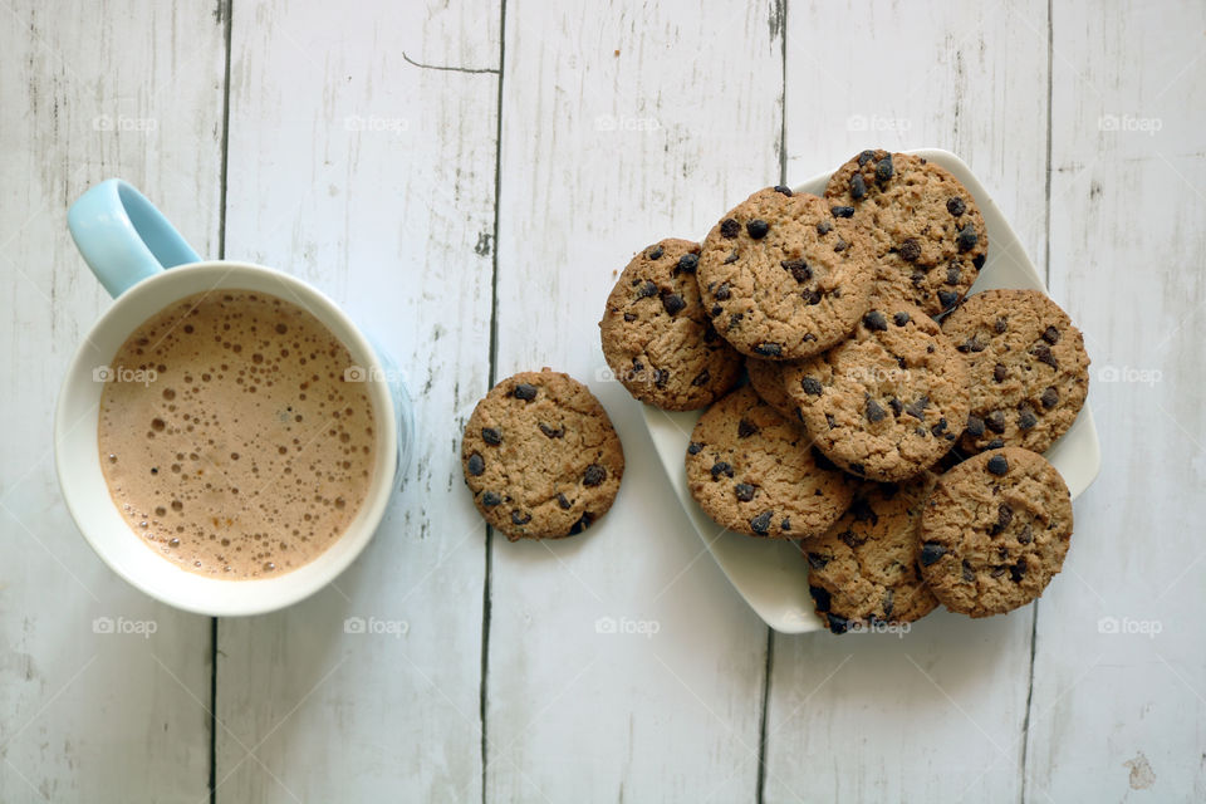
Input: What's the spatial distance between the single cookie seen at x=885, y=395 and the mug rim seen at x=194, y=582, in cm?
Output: The segment joining the single cookie seen at x=885, y=395 and the mug rim seen at x=194, y=582 has a length of 20.4 cm.
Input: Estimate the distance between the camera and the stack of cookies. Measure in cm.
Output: Relative to the camera, the stack of cookies sits at a depth of 35.7 cm.
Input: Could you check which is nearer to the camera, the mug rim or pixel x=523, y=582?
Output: Of the mug rim and pixel x=523, y=582, the shallower in depth is the mug rim.
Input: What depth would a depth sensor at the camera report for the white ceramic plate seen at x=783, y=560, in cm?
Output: The range from the camera to the white ceramic plate seen at x=783, y=560 is 38.3 cm.
